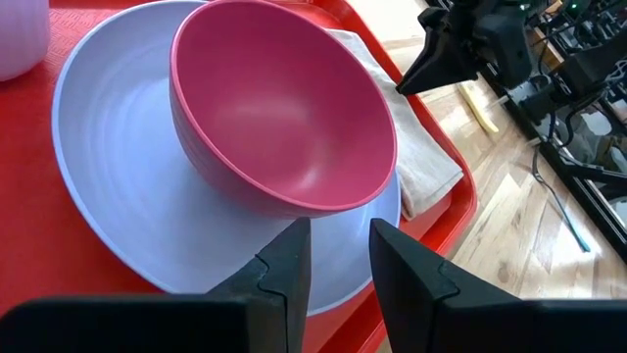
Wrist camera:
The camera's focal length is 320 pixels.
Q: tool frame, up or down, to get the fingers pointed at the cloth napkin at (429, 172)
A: Move the gripper down.
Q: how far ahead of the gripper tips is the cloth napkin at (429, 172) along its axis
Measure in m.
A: Looks like 0.248 m.
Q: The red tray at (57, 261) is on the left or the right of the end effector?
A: I'm going with left.
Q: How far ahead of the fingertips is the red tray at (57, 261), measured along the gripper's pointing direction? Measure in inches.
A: Still 1.7 in.
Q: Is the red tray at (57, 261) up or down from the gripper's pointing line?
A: It's down in the gripper's frame.
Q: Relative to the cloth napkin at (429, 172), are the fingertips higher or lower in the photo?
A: In the photo, the fingertips appear lower than the cloth napkin at (429, 172).
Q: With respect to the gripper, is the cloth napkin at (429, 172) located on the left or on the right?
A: Right, that's it.
